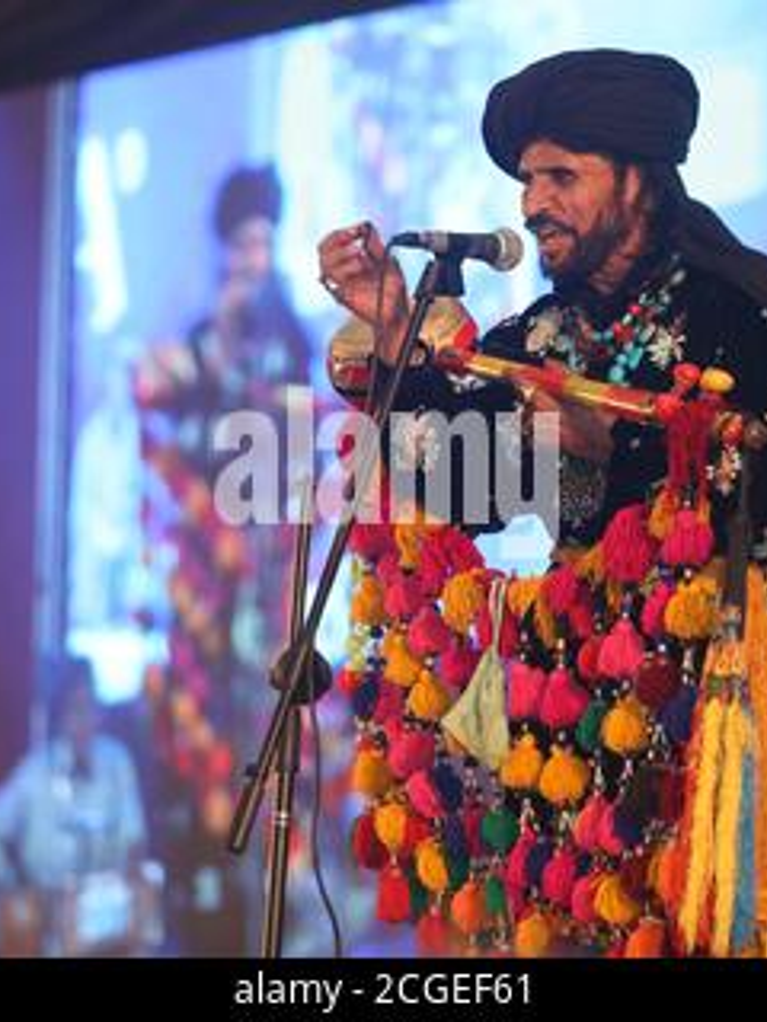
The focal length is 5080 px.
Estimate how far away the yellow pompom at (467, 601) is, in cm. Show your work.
Opposite edges: (465, 572), (465, 631)
True size across the line of sight ≈ 7.2 cm
Apparent size = 631 - 572 = 59 px
Depth = focal length × true size / apparent size = 5080 × 7.2 / 59 = 619.9 cm
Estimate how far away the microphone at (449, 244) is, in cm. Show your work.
Opposite edges: (388, 246), (523, 246)
True size across the line of sight ≈ 14.6 cm
Apparent size = 523 - 388 = 135 px
Depth = focal length × true size / apparent size = 5080 × 14.6 / 135 = 549.4 cm
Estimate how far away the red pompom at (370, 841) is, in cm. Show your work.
Opposite edges: (358, 816), (380, 869)
True size across the line of sight ≈ 7.2 cm
Apparent size = √((380 - 358)² + (869 - 816)²) = 57 px
Depth = focal length × true size / apparent size = 5080 × 7.2 / 57 = 641.7 cm
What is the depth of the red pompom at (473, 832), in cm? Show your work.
Opposite edges: (472, 801), (472, 857)
True size across the line of sight ≈ 6.8 cm
Apparent size = 857 - 801 = 56 px
Depth = focal length × true size / apparent size = 5080 × 6.8 / 56 = 616.9 cm
